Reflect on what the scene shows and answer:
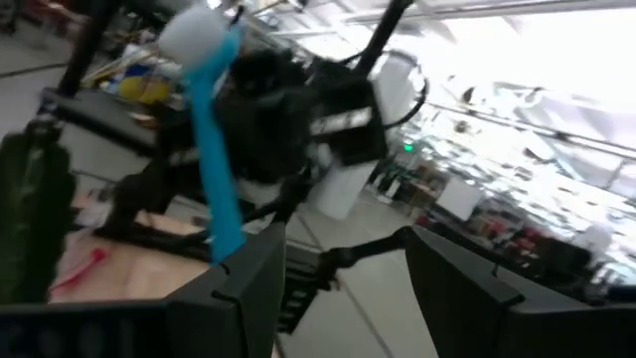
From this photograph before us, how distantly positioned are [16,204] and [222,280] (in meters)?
0.25

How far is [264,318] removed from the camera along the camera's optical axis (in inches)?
3.07

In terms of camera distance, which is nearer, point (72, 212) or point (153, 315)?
point (153, 315)

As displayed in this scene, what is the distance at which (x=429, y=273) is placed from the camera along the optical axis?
87 mm

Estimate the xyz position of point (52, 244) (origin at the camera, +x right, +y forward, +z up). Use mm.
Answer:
(-225, 267, -52)

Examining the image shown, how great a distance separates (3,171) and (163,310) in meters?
0.28

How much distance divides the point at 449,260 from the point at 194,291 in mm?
59

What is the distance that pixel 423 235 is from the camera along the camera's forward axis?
0.09 meters

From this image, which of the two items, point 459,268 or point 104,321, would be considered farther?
point 459,268

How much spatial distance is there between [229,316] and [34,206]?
0.26 m

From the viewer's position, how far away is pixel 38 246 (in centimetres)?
25.6

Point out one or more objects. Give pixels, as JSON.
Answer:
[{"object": "blue brush", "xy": [214, 149]}]

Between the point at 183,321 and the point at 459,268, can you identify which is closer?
the point at 183,321

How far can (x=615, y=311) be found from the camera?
39 mm

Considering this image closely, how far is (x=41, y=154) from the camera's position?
218 millimetres

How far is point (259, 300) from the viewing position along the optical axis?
2.89 inches

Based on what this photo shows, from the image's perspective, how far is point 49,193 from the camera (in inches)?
9.34

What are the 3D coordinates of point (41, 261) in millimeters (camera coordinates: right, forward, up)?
(-236, 268, -67)
